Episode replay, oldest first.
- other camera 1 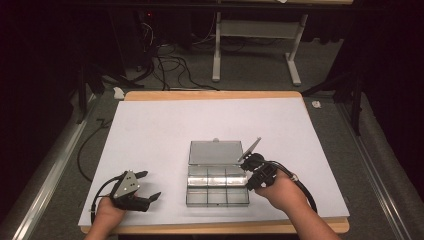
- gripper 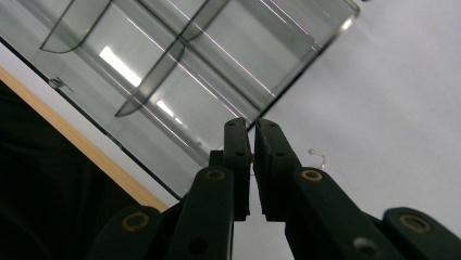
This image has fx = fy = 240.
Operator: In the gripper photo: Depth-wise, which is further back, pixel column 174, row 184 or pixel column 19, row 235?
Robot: Pixel column 19, row 235 is farther.
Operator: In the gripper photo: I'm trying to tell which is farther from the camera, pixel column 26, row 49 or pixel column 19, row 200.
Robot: It's pixel column 19, row 200.
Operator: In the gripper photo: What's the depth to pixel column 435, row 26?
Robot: Depth: 137mm.
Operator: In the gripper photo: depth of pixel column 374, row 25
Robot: Estimated at 140mm.
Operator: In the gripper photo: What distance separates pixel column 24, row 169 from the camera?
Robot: Estimated at 235mm.
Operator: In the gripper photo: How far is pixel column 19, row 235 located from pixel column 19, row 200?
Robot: It's about 31mm.
